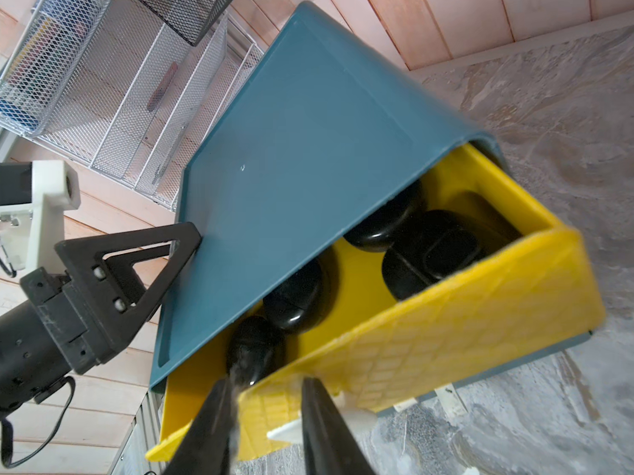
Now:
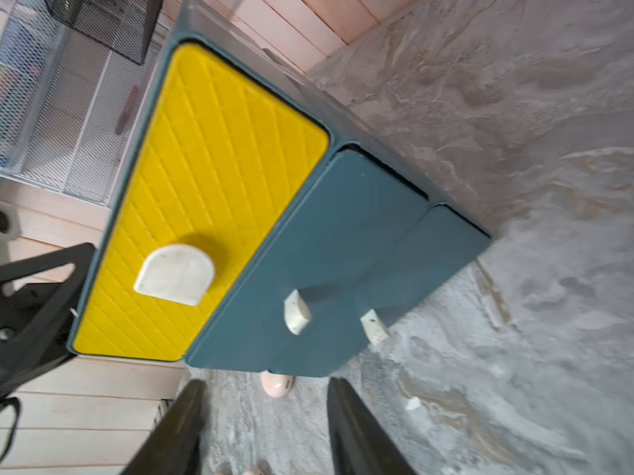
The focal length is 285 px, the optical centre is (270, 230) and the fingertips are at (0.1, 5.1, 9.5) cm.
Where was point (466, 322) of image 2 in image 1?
[544, 406]
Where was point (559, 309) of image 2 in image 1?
out of view
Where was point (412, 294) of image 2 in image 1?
[489, 368]
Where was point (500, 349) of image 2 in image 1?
[584, 445]
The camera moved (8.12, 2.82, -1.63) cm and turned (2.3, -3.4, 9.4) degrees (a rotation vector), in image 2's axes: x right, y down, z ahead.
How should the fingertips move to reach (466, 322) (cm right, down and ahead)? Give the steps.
In image 1: (544, 406)
Lens distortion: small
With the camera's turn undone = (544, 406) rotated by (-2.3, 3.4, -9.4) degrees = (615, 381)
Parallax in x = 615 - 466 = 149 px
Pixels from centre = 615 - 270 = 345 px
Depth = (focal length · move right - pixels from centre · move ahead) / parallax = (285 · 8.12 - 345 · (-1.63)) / 149 = (2314.2 - (-562.35)) / 149 = 2876.55 / 149 = 19.3 cm
Right of the camera ≈ 13.4 cm
Down from the camera ≈ 5.8 cm
From the fingertips = (right, down, depth) - fingertips = (13.4, 5.8, 19.3) - (0.1, 5.1, 9.5) = (13.3, 0.7, 9.8) cm
Would closing now pinch that exact spot? no
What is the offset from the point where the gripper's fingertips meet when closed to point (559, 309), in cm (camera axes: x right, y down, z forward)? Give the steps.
In image 1: out of view, so can't triangulate
Depth by eye ≈ 16.1 cm
Right of the camera ≈ 16.5 cm
Down from the camera ≈ 4.2 cm
From the fingertips = (right, down, depth) - fingertips = (16.5, 4.2, 16.1) - (0.1, 5.1, 9.5) = (16.4, -0.9, 6.6) cm
Would closing now pinch that exact spot? no
